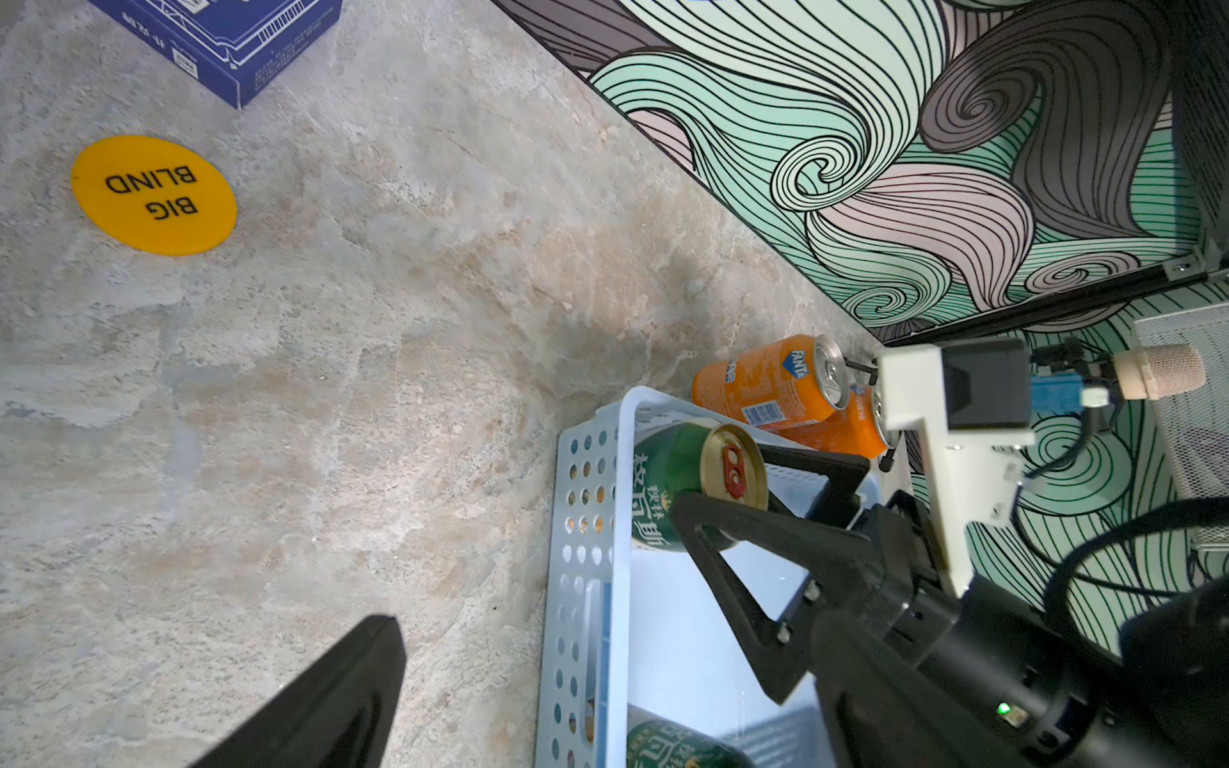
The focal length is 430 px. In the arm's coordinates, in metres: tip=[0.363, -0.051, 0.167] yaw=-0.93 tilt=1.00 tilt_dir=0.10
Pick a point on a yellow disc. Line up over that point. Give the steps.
Yellow disc: at (151, 190)
Where the gripper would land: (403, 591)
Gap right in the picture ~ -0.127 m
Gap up in the picture ~ 0.154 m
Picture right, in the arm's axes = (cos(yaw), sin(yaw)) = (cos(-0.93), sin(-0.93)) = (0.598, -0.802)
Picture up, in the arm's axes = (-sin(yaw), cos(yaw)) = (0.802, 0.598)
Move = gap right * picture right + gap up * picture up = -0.127 * (0.598, -0.802) + 0.154 * (0.802, 0.598) = (0.048, 0.194) m
New position = tip + move = (0.363, -0.051) + (0.048, 0.194) = (0.411, 0.143) m
Length of the move = sqrt(0.048**2 + 0.194**2) = 0.200 m
Lined up before the move (within 0.02 m)? 0.200 >= 0.02, so no
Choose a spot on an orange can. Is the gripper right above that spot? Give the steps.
Orange can: at (783, 388)
Where the gripper would land: (403, 591)
Gap right in the picture ~ 0.222 m
Gap up in the picture ~ 0.124 m
Picture right, in the arm's axes = (cos(yaw), sin(yaw)) = (cos(-0.93), sin(-0.93)) = (0.598, -0.802)
Picture up, in the arm's axes = (-sin(yaw), cos(yaw)) = (0.802, 0.598)
Move = gap right * picture right + gap up * picture up = 0.222 * (0.598, -0.802) + 0.124 * (0.802, 0.598) = (0.232, -0.104) m
New position = tip + move = (0.363, -0.051) + (0.232, -0.104) = (0.595, -0.155) m
Length of the move = sqrt(0.232**2 + (-0.104)**2) = 0.254 m
Lined up (within 0.02 m)? 0.254 >= 0.02, so no
